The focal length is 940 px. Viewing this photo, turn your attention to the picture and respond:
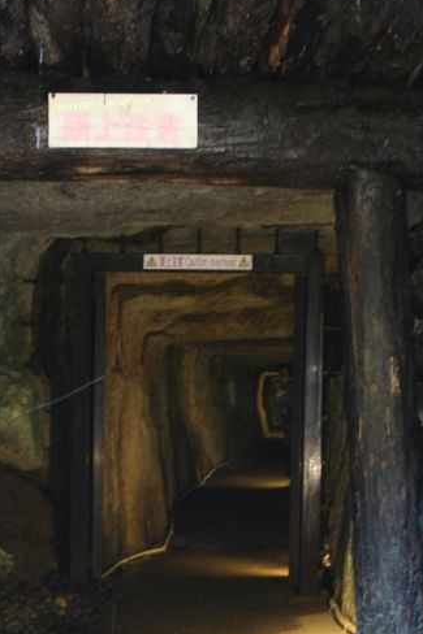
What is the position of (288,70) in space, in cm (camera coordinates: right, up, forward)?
(34, 109, 433)

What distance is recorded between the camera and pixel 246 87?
433 cm

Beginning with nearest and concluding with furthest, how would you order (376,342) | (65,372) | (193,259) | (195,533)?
1. (376,342)
2. (193,259)
3. (65,372)
4. (195,533)

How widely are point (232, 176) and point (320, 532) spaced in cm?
474

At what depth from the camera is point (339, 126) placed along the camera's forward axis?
4356mm

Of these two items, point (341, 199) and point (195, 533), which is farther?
point (195, 533)

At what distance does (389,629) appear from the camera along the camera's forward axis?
4166 millimetres

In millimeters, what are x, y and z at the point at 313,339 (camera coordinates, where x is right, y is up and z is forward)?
(852, -197, 7980)

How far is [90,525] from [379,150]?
4.40m

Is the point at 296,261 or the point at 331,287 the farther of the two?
the point at 331,287

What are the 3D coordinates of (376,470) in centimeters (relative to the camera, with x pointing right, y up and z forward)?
(76, -71, 429)

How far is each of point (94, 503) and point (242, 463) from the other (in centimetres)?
1288

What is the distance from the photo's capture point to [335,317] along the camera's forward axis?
9.19 metres

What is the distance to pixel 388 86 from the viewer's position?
445cm

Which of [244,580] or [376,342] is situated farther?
[244,580]

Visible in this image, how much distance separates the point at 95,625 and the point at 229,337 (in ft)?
20.9

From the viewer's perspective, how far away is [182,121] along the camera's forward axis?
424 cm

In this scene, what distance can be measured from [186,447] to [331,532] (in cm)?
575

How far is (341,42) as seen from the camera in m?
4.12

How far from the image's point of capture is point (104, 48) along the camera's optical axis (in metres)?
4.10

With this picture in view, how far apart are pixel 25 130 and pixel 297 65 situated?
124cm

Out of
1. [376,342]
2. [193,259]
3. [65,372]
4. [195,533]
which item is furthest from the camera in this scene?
[195,533]

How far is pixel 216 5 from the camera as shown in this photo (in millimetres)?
3865
